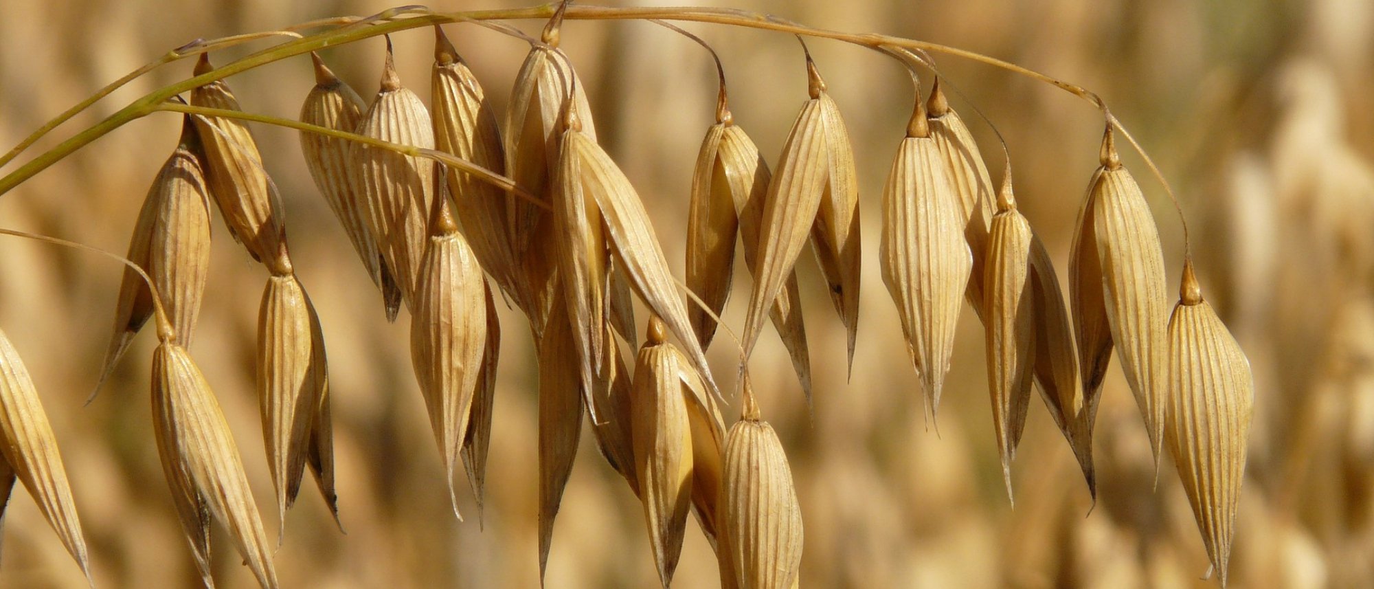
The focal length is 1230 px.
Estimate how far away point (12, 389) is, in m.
0.083
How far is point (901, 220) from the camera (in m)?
0.087
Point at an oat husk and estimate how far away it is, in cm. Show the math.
Location: (925, 255)
Edges: (916, 109), (933, 417)
Size in pixels = √((933 - 916)² + (417 - 109)²) = 308 px
True size ≈ 2.2 cm
Distance = focal length · true size / size in pixels = 1230 · 2.2 / 308 = 8.8 cm
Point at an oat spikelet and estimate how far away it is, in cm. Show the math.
Location: (1132, 286)
Edges: (1107, 130), (1157, 468)
Size in pixels = √((1157 - 1107)² + (468 - 130)²) = 342 px
True size ≈ 2.4 cm
Distance = focal length · true size / size in pixels = 1230 · 2.4 / 342 = 8.6 cm
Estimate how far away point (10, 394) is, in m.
0.083
